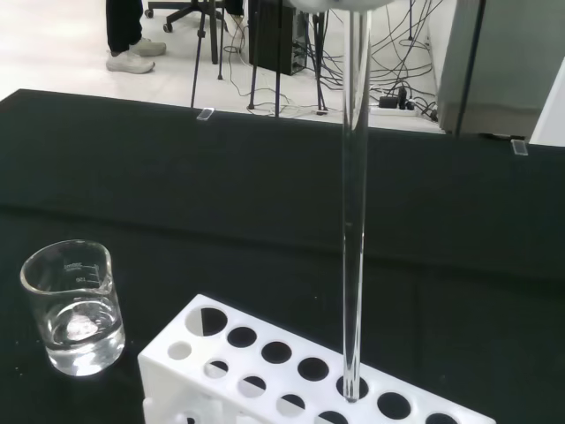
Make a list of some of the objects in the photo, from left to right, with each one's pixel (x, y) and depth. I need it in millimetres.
- clear glass beaker: [69, 285]; 483 mm
- white test tube rack: [253, 370]; 365 mm
- black computer tower: [293, 57]; 3091 mm
- black tripod: [319, 20]; 2818 mm
- black power adapter: [385, 102]; 2749 mm
- black power adapter: [402, 92]; 2749 mm

